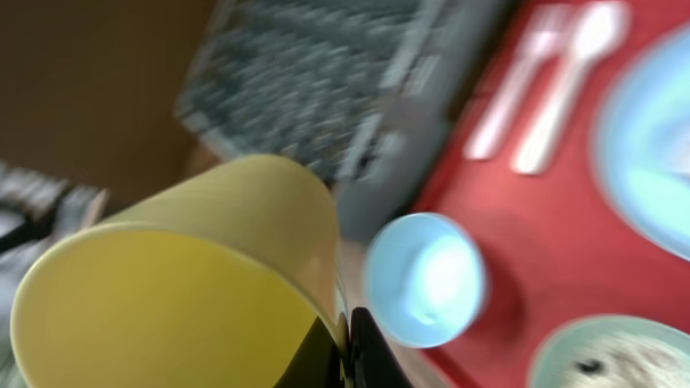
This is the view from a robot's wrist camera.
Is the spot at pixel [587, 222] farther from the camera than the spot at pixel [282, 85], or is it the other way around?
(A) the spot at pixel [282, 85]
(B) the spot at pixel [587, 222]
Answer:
(A)
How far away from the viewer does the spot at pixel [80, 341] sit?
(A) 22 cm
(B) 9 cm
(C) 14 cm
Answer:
(B)
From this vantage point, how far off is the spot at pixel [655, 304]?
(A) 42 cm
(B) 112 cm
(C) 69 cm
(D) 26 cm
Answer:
(D)
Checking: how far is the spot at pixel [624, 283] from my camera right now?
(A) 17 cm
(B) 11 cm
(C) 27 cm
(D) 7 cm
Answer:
(C)
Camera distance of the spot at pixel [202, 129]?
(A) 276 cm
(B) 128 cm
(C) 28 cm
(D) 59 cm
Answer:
(D)
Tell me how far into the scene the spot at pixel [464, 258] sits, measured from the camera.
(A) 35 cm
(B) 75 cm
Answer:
(A)
